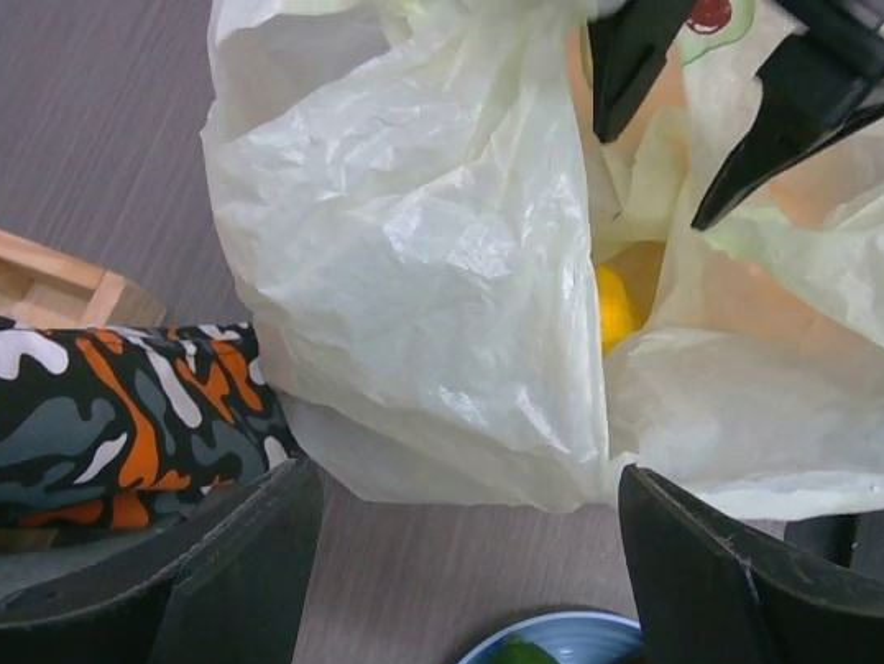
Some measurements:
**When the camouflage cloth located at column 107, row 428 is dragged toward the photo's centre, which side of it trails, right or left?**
left

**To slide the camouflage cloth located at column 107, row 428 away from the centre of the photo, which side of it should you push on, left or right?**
right

